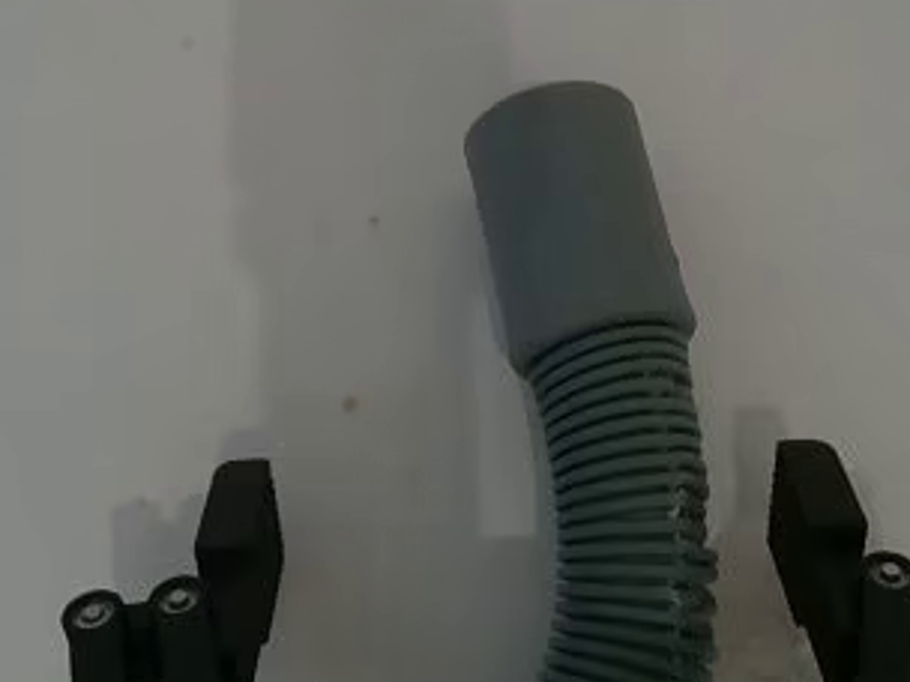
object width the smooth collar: 1.1 inches
